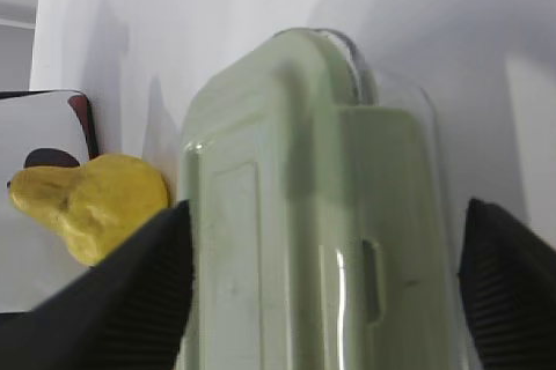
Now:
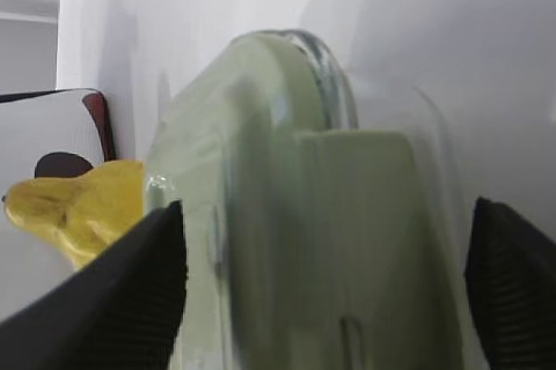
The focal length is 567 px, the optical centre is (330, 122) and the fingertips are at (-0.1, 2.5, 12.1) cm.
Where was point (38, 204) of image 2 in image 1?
[42, 189]
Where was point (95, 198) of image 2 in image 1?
[95, 185]
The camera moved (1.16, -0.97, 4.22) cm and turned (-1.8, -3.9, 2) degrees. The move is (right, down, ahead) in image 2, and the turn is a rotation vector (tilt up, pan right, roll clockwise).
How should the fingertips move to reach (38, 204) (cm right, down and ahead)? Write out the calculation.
Same point in image 1: (42, 189)
Lens distortion: small
With the camera's turn undone = (42, 189) rotated by (1.8, 3.9, -2) degrees = (92, 178)
Parallax in x = 92 - 38 = 54 px
Pixels from centre = 92 - 330 = -238 px
Depth = (focal length × move right - pixels from centre × move ahead) / parallax = (567 × 1.16 - (-238) × 4.22) / 54 = (657.72 - (-1004.36)) / 54 = 1662.08 / 54 = 30.8 cm
Right of the camera ≈ -15.7 cm
Down from the camera ≈ 4.4 cm
Offset = (right, down, depth) - fingertips = (-15.7, 4.4, 30.8) - (-0.1, 2.5, 12.1) = (-15.6, 1.9, 18.7) cm
Between the fingers? no
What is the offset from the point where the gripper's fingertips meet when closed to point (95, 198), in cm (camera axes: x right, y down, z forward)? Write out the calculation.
Same point in image 1: (95, 185)
Lens distortion: small
With the camera's turn undone = (95, 185) rotated by (1.8, 3.9, -2) degrees = (142, 173)
Parallax in x = 142 - 95 = 47 px
Pixels from centre = 142 - 330 = -188 px
Depth = (focal length × move right - pixels from centre × move ahead) / parallax = (567 × 1.16 - (-188) × 4.22) / 47 = (657.72 - (-793.36)) / 47 = 1451.08 / 47 = 30.9 cm
Right of the camera = (x - centre x) × depth / focal length = (95 - 330) × 30.9 / 567 = -12.8 cm
Down from the camera = (y - centre y) × depth / focal length = (198 - 122) × 30.9 / 567 = 4.1 cm
Offset = (right, down, depth) - fingertips = (-12.8, 4.1, 30.9) - (-0.1, 2.5, 12.1) = (-12.7, 1.6, 18.8) cm
Between the fingers? no
